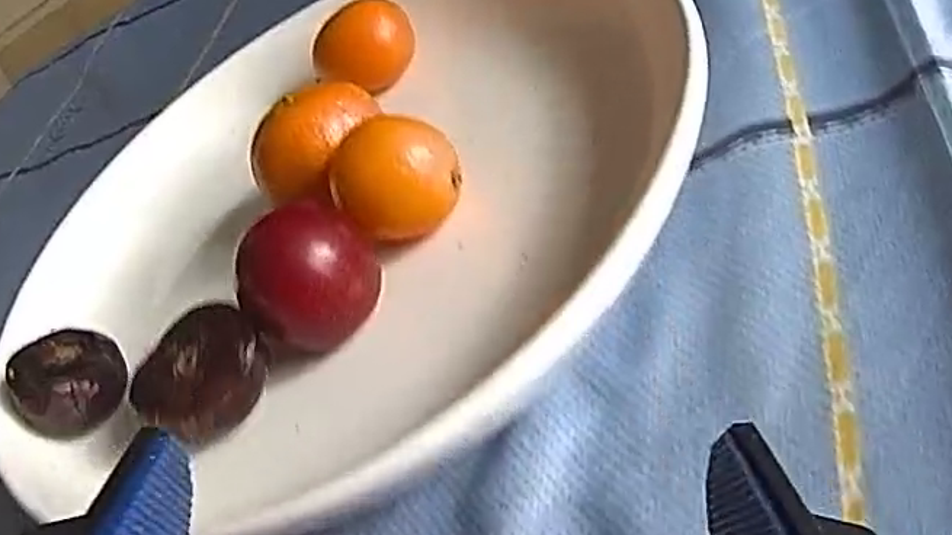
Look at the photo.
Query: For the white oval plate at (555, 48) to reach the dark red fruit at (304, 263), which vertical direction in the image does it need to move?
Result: down
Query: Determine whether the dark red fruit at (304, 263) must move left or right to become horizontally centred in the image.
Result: right
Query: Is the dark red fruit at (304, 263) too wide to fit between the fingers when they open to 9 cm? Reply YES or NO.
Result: NO.
